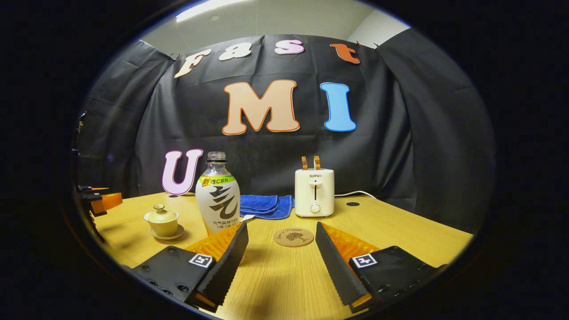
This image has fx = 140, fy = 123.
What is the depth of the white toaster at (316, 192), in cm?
47.2
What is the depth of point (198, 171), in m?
0.758
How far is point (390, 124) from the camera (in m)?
0.787
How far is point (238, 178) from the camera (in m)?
0.761
